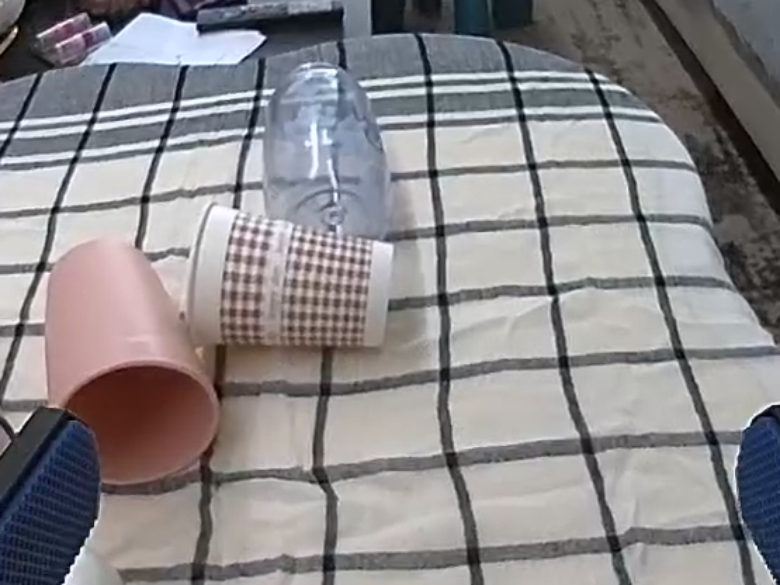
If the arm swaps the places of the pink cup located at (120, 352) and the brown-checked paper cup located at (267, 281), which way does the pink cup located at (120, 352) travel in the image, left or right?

Right.

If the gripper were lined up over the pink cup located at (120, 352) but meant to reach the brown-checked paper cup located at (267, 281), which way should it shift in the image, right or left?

Right.

